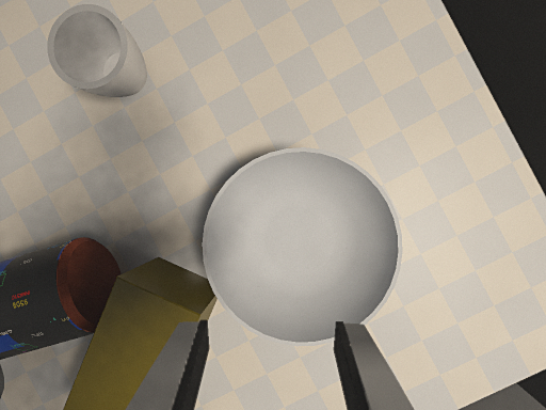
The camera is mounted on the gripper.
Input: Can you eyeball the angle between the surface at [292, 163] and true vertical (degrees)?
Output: 31
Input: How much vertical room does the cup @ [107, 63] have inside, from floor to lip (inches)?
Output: 1.9
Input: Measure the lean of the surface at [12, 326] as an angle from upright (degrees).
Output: 75
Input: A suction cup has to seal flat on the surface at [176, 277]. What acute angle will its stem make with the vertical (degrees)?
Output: 90
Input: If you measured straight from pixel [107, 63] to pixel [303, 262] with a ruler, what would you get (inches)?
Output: 9.3
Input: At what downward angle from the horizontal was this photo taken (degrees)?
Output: 86
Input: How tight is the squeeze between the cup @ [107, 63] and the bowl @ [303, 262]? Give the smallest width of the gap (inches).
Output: 4.1
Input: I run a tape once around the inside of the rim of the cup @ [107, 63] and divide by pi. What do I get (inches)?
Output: 1.9
